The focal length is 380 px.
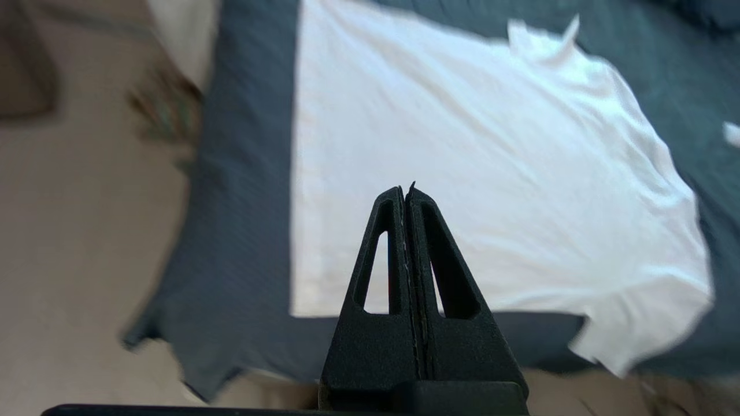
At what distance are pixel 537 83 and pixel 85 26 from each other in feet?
4.11

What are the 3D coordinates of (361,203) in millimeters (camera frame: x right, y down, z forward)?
(-10, -12, 452)

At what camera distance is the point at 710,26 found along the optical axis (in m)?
0.99

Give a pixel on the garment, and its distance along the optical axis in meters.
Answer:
[474, 162], 0.531 meters

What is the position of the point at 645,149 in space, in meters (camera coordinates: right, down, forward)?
(0.482, -0.110, 0.653)

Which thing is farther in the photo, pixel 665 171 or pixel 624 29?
pixel 624 29

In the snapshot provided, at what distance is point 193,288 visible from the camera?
1.294ft

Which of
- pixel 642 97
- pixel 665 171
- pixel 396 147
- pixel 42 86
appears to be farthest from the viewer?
pixel 42 86

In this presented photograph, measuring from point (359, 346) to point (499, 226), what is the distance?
456mm

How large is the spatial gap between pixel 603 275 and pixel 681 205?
0.22 metres

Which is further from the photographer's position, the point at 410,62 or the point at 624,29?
the point at 624,29

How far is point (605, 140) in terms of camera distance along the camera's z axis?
644 millimetres

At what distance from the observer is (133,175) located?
0.98 metres

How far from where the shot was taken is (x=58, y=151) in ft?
3.11

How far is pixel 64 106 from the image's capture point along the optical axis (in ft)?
3.26

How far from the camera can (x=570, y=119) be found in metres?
0.64

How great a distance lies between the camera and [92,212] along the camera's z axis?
36.19 inches

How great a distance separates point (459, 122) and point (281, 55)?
0.881 feet
